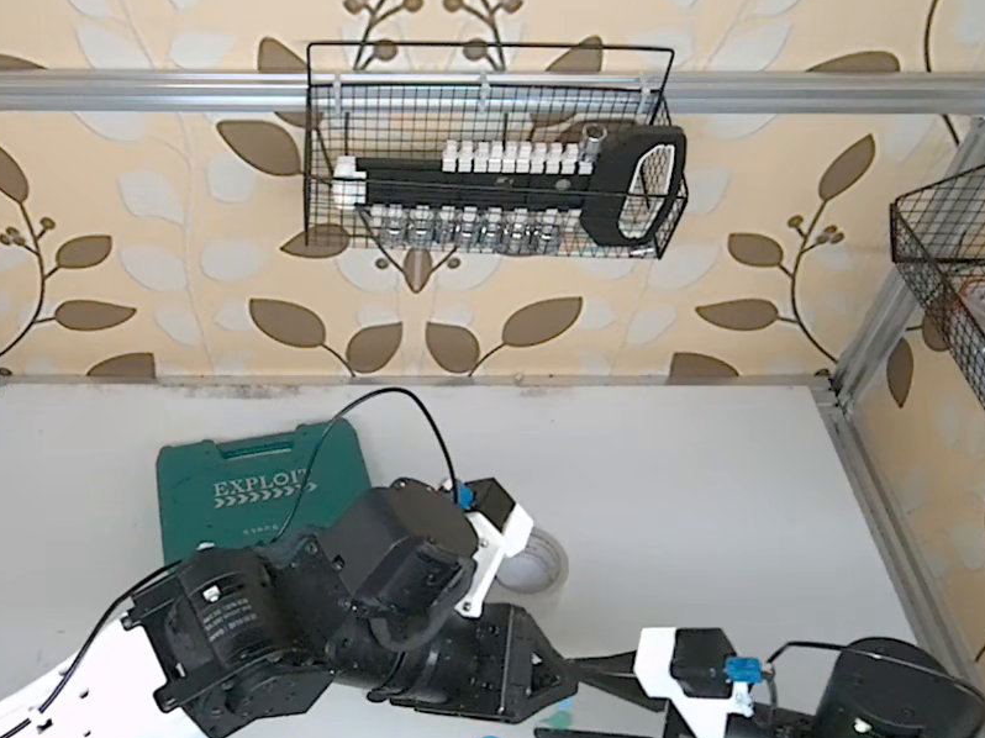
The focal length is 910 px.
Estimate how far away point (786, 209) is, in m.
1.04
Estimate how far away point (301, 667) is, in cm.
44.2
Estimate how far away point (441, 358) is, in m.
1.24
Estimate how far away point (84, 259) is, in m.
1.11
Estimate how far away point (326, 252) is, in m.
1.12
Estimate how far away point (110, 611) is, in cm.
43.8
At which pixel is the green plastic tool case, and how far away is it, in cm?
(231, 484), 106.1 cm
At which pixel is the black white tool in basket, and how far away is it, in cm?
(627, 188), 85.3 cm
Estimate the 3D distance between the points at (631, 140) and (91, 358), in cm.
75.9
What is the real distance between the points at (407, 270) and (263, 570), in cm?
72.9
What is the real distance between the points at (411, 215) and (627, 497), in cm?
45.7
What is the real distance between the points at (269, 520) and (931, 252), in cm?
69.5
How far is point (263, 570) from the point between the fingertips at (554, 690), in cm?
24.1
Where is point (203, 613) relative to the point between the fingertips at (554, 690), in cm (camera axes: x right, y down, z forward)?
-20.5, -7.8, -17.3
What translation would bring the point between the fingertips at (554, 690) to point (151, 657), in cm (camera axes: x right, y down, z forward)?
-22.8, -5.9, -18.0
